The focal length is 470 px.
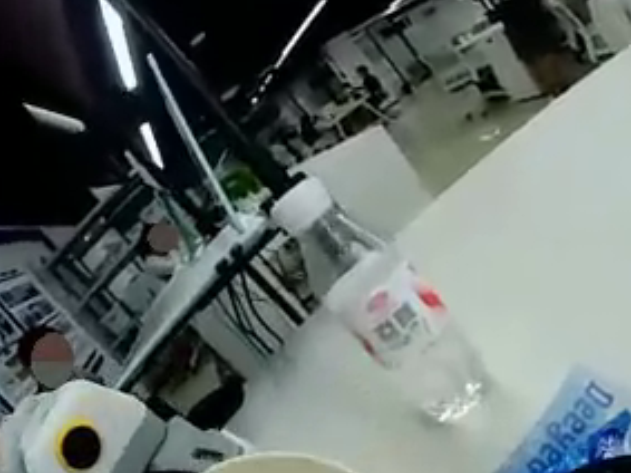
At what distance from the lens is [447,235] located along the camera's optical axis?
541mm

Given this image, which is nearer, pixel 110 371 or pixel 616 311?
pixel 616 311

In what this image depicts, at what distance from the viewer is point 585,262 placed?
0.32 meters

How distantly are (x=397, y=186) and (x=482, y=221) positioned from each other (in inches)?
62.93

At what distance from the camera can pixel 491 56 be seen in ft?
12.17

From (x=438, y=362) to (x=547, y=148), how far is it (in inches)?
16.84

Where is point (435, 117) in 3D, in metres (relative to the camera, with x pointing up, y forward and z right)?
(1.260, 4.637, 1.163)

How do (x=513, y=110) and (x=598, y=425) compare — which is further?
(x=513, y=110)

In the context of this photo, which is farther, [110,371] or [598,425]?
[110,371]

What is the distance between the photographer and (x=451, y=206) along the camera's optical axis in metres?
0.61

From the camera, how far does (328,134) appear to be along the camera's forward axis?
5350 millimetres

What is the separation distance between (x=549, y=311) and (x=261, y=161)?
472mm

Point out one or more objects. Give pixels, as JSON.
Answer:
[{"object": "water bottle", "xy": [395, 304]}]

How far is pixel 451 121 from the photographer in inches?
177.01

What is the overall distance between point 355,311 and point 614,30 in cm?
272.2

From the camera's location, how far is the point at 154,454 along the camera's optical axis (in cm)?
22.3

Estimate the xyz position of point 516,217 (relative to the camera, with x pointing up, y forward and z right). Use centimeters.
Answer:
(2.6, 45.9, 20.5)

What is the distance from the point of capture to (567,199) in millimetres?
418
